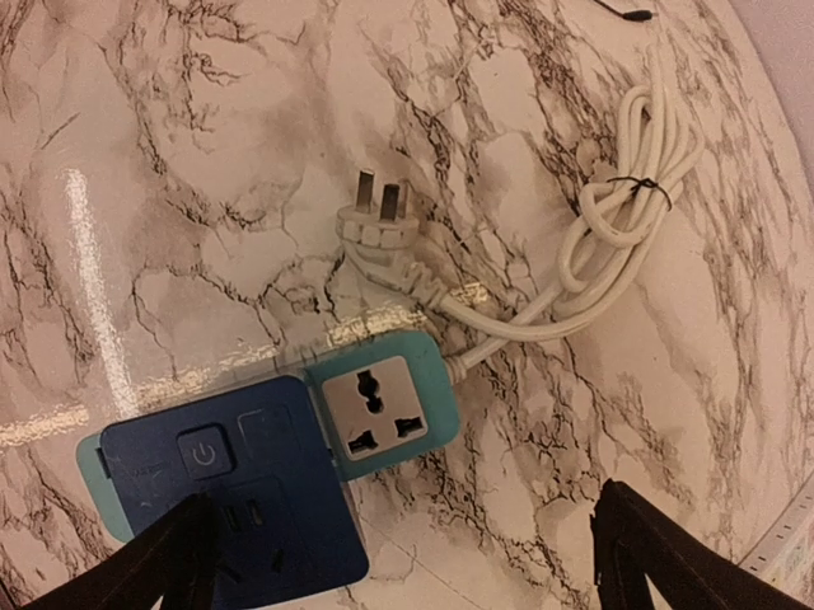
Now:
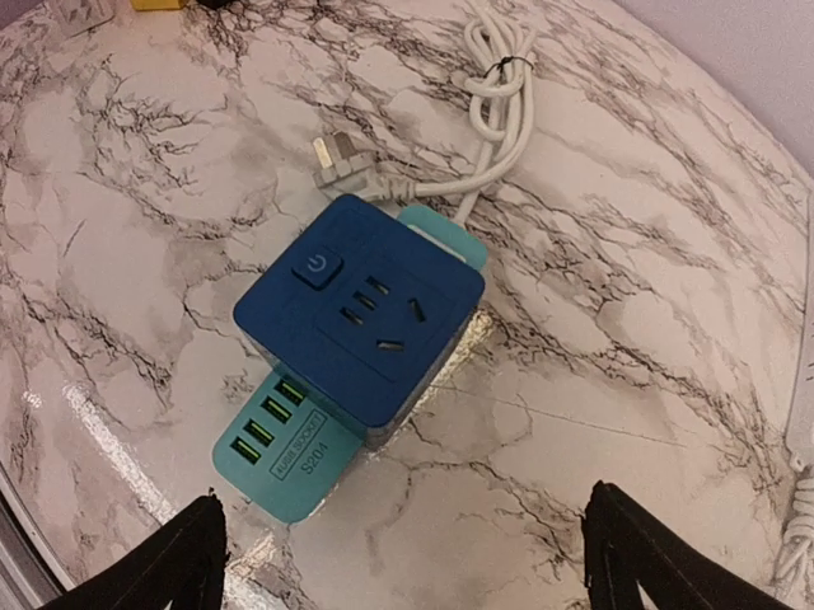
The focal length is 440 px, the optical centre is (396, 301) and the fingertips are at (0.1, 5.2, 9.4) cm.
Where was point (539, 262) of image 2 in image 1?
[525, 430]
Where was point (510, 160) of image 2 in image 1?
[568, 330]
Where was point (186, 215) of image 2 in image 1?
[180, 172]
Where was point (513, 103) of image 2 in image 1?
[618, 258]
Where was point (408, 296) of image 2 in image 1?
[278, 543]
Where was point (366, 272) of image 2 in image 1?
[252, 493]
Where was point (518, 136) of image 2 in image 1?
[598, 301]
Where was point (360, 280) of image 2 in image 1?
[241, 497]
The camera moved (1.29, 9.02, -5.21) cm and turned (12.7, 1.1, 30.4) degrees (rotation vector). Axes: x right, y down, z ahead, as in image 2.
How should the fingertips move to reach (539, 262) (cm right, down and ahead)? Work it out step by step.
In image 1: (525, 430)
Lens distortion: small
With the camera's turn undone = (525, 430) rotated by (-12.7, -1.1, -30.4) degrees = (602, 448)
Parallax in y = 448 - 262 = 186 px
Pixels from centre = 448 - 301 = 147 px
Depth = (focal length × move down - pixels from centre × move ahead) / parallax = (440 × 9.02 - 147 × (-5.21)) / 186 = (3968.8 - (-765.87)) / 186 = 4734.67 / 186 = 25.5 cm
Right of the camera ≈ 8.6 cm
Down from the camera ≈ -2.4 cm
Offset = (right, down, depth) - fingertips = (8.6, -2.4, 25.5) - (0.1, 5.2, 9.4) = (8.5, -7.6, 16.1) cm
Between the fingers? no
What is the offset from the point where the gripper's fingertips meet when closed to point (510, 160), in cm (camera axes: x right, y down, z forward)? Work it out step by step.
In image 1: (568, 330)
Lens distortion: small
With the camera's turn undone = (568, 330) rotated by (-12.7, -1.1, -30.4) degrees = (578, 334)
Parallax in y = 334 - 160 = 174 px
Pixels from centre = 334 - 301 = 33 px
Depth = (focal length × move down - pixels from centre × move ahead) / parallax = (440 × 9.02 - 33 × (-5.21)) / 174 = (3968.8 - (-171.93)) / 174 = 4140.73 / 174 = 23.8 cm
Right of the camera ≈ 6.6 cm
Down from the camera ≈ -8.1 cm
Offset = (right, down, depth) - fingertips = (6.6, -8.1, 23.8) - (0.1, 5.2, 9.4) = (6.5, -13.3, 14.4) cm
Between the fingers? no
